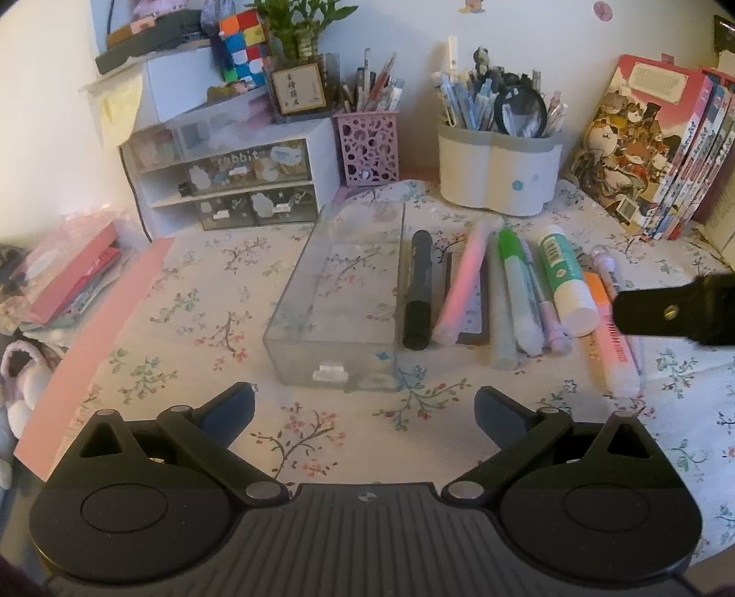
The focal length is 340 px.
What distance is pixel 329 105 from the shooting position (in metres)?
0.335

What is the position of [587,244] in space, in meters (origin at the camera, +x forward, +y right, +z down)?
(0.285, 0.218, -0.064)

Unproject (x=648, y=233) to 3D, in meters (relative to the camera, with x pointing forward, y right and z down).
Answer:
(0.279, 0.313, -0.085)

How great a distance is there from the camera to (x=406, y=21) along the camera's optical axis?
0.303m

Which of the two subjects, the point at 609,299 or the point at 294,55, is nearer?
the point at 609,299

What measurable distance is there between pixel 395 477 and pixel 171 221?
0.384m

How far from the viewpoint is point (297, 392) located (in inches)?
7.85

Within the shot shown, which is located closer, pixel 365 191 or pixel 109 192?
pixel 365 191

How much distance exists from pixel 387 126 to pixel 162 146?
249mm

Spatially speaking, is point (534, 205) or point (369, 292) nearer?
point (369, 292)

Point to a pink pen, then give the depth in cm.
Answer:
(462, 285), 23.2 cm

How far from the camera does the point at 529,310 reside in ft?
0.673

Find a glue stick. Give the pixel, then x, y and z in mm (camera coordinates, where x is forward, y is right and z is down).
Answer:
[566,283], at (213, 141, -19)

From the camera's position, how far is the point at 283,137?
11.59 inches

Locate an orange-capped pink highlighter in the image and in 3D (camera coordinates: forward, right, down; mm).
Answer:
(608, 340), at (187, 161, 20)

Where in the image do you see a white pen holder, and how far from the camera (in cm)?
[497,170], 29.7 cm

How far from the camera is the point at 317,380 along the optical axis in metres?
0.187

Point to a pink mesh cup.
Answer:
(367, 146)

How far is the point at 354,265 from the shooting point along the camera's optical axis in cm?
28.7

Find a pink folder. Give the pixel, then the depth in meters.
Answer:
(73, 281), 0.402 meters

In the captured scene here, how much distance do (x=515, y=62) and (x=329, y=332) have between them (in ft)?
1.306

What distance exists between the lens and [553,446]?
74mm

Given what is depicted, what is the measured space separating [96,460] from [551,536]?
94 millimetres
